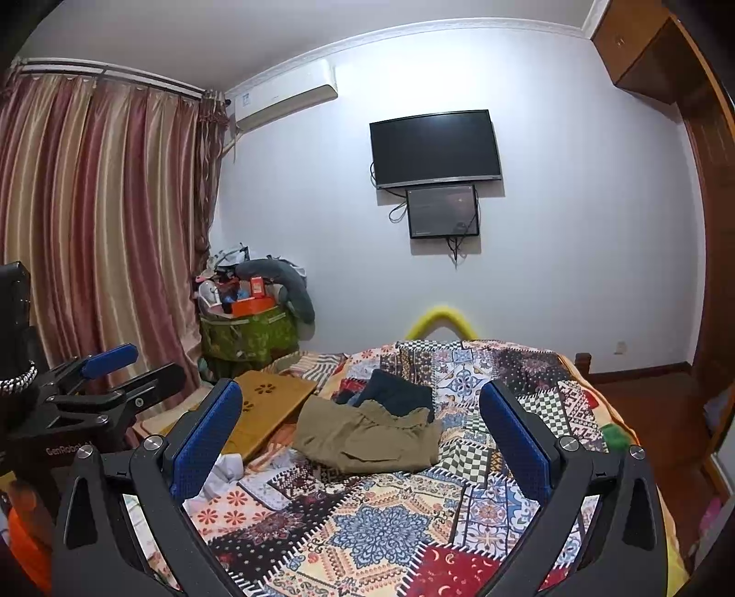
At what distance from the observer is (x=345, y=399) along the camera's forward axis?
760 millimetres

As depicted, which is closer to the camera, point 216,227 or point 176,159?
point 176,159

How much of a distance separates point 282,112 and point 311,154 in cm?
47.2

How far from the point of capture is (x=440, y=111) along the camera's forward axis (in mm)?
1375

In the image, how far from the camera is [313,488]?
1.569 ft

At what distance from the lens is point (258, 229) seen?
1.997m

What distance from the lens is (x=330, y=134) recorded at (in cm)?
164.8

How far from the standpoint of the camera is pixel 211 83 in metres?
1.597

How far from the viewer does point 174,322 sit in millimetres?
1605

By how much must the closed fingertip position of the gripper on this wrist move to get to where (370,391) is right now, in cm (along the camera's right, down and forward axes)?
(2.7, 19.2, 59.3)

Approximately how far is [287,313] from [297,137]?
1.261 meters

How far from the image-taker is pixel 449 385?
0.815 m

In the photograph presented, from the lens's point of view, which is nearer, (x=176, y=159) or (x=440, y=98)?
(x=440, y=98)

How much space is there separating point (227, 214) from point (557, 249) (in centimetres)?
239.2

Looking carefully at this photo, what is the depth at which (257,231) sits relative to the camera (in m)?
2.002

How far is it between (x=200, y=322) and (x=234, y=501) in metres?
1.669

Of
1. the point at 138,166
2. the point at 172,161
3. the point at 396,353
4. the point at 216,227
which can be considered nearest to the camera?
the point at 396,353

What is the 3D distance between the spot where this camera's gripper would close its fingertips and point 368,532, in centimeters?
29.7

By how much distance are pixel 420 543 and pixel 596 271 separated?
1.743m

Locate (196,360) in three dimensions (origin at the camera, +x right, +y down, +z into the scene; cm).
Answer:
(-108.8, 37.1, 165.3)

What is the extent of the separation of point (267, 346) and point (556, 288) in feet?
5.825

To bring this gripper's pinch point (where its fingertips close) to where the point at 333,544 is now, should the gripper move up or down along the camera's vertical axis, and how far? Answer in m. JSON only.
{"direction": "down", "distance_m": 0.256}

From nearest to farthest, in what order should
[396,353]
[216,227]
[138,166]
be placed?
[396,353]
[138,166]
[216,227]

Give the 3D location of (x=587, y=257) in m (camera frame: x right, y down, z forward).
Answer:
(1.344, -0.279, 1.261)

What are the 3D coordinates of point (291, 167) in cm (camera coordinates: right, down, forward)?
(-48.1, -96.4, 180.0)

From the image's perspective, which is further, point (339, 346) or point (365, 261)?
point (339, 346)

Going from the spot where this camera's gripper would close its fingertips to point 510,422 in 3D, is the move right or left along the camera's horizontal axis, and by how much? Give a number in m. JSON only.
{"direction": "right", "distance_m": 0.052}
